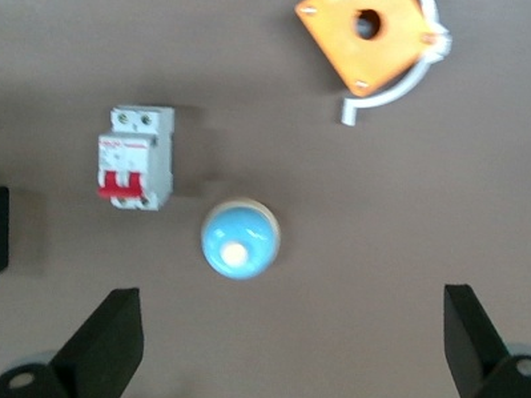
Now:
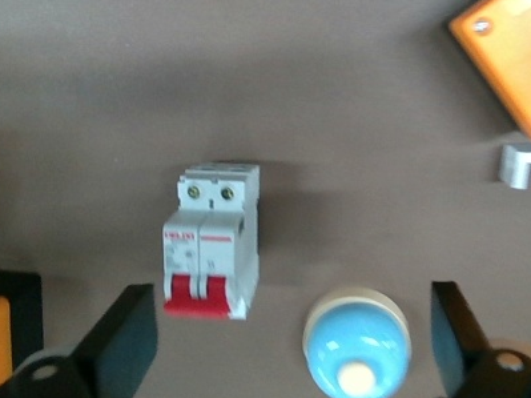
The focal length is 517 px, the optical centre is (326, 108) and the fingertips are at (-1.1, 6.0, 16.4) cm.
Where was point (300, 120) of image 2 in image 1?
[202, 76]
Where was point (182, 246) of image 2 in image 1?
[112, 151]
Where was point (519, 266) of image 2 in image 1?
[354, 183]
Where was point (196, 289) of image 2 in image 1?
[121, 181]
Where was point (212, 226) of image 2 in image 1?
[133, 138]
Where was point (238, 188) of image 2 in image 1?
[154, 116]
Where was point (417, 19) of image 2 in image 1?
[281, 6]
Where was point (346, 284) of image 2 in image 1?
[234, 195]
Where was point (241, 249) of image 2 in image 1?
[154, 157]
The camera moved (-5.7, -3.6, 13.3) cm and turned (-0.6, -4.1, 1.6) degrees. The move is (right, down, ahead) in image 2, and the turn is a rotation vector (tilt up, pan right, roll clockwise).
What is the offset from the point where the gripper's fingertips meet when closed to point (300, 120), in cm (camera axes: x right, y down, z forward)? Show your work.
In image 1: (202, 76)
Lens distortion: small
Corrected for the turn = (202, 76) rotated by (0.6, 4.1, -1.6) degrees = (240, 74)
Parallax in x = 240 - 300 = -60 px
Pixels from centre = 240 - 326 = -86 px
Depth = (focal length * move right - pixels from centre * move ahead) / parallax = (517 * (-5.7) - (-86) * 13.3) / (-60) = (-2946.9 - (-1143.8)) / (-60) = -1803.1 / (-60) = 30.1 cm
Right of the camera = (x - centre x) * depth / focal length = (300 - 326) * 30.1 / 517 = -1.5 cm
Down from the camera = (y - centre y) * depth / focal length = (120 - 108) * 30.1 / 517 = 0.7 cm
From the fingertips = (right, down, depth) - fingertips = (-1.5, 0.7, 30.1) - (-1.1, 6.0, 16.4) = (-0.4, -5.3, 13.7) cm
Would the fingertips close on that exact spot? no
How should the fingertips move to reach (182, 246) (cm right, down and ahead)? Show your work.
In image 1: (112, 151)
Lens distortion: small
Corrected for the turn = (112, 151) rotated by (0.6, 4.1, -1.6) degrees = (155, 150)
Parallax in y = 150 - 246 = -96 px
Pixels from centre = 150 - 108 = 42 px
Depth = (focal length * move down - pixels from centre * move ahead) / parallax = (517 * (-3.6) - 42 * 13.3) / (-96) = (-1861.2 - 558.6) / (-96) = -2419.8 / (-96) = 25.2 cm
Right of the camera = (x - centre x) * depth / focal length = (182 - 326) * 25.2 / 517 = -7.0 cm
Down from the camera = (y - centre y) * depth / focal length = (246 - 108) * 25.2 / 517 = 6.7 cm
From the fingertips = (right, down, depth) - fingertips = (-7.0, 6.7, 25.2) - (-1.1, 6.0, 16.4) = (-5.9, 0.7, 8.8) cm
Would the fingertips close on that exact spot? no
